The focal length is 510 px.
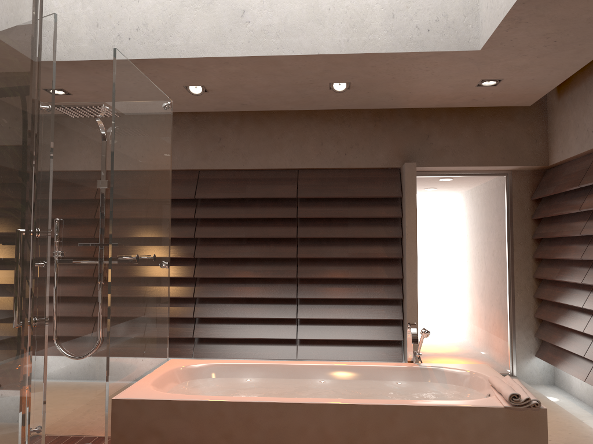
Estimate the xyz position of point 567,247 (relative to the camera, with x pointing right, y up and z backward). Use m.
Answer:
(2.29, -0.22, -4.34)

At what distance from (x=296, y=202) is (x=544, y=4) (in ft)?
9.03

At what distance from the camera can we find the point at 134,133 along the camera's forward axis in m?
2.76

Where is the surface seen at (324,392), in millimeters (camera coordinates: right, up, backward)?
(153, -947, -2853)

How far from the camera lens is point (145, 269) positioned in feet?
9.55

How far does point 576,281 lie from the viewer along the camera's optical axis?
13.4 ft

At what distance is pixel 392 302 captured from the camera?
189 inches

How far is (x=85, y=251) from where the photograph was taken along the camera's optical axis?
340 cm

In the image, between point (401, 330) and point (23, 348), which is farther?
point (401, 330)

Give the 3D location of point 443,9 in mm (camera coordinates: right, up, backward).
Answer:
(961, 1388, -3349)

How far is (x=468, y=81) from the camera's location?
3932mm

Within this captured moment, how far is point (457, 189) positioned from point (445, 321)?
4.29 feet

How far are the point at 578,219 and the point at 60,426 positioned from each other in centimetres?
416

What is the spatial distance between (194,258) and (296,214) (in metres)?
1.08

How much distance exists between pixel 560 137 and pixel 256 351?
336cm

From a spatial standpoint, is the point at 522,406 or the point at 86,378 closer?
the point at 522,406

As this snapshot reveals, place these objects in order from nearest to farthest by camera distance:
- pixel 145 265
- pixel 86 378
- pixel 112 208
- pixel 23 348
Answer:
pixel 23 348, pixel 112 208, pixel 145 265, pixel 86 378

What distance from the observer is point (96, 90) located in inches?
164

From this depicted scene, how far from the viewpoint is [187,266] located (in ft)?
16.2

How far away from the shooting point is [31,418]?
2095mm

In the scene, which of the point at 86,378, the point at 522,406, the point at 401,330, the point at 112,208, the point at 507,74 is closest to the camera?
the point at 522,406

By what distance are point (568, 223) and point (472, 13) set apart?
6.75ft

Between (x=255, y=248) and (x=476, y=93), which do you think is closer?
(x=476, y=93)
